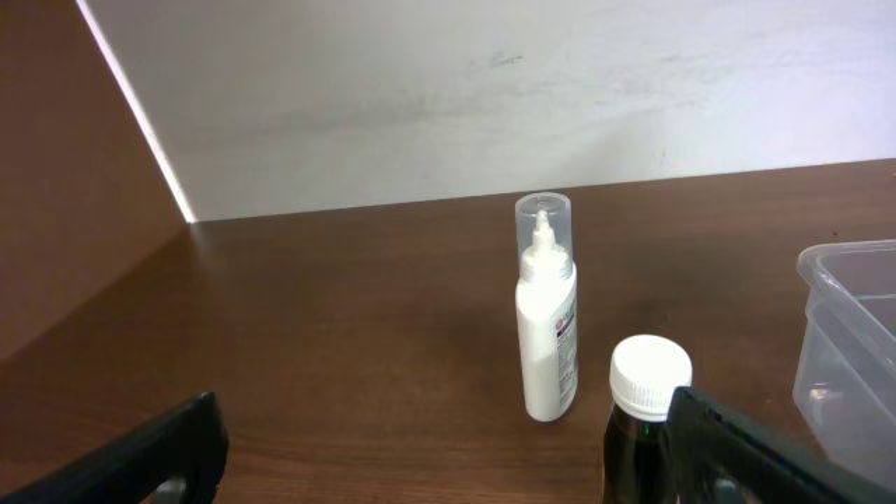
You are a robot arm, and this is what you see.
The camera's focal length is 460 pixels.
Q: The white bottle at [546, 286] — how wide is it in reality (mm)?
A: approximately 33 mm
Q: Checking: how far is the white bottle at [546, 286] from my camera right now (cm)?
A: approximately 24.5 cm
